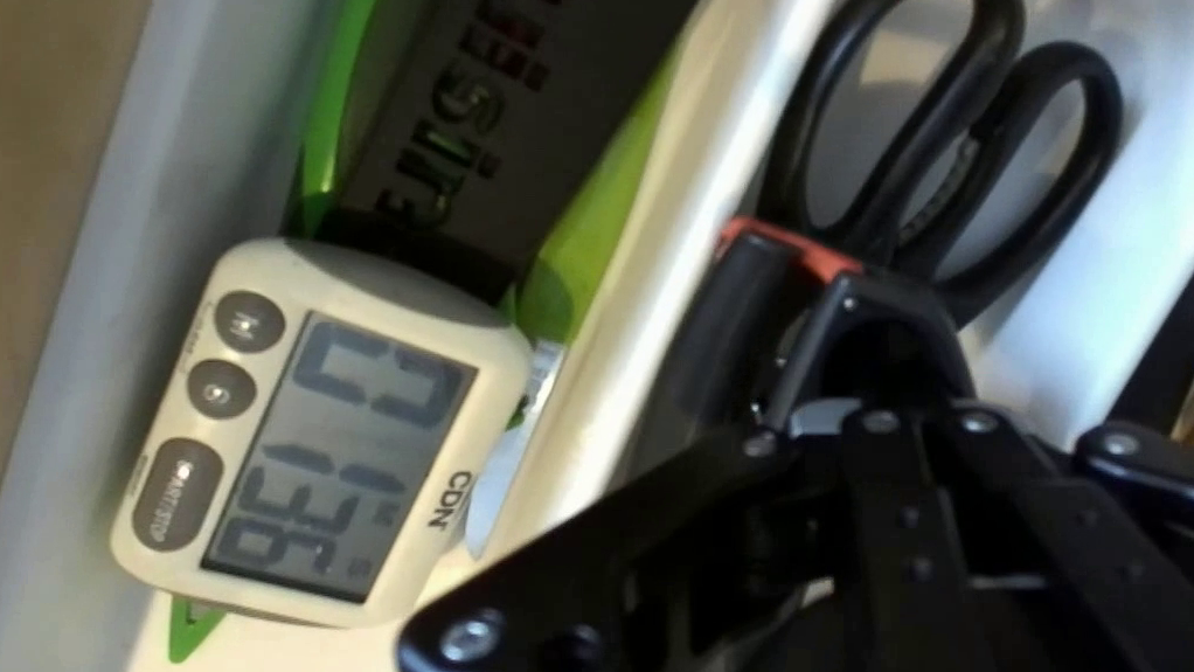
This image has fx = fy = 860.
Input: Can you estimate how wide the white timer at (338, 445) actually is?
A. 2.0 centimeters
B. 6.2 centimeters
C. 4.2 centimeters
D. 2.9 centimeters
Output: B. 6.2 centimeters
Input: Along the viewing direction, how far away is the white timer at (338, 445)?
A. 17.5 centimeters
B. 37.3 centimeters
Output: A. 17.5 centimeters
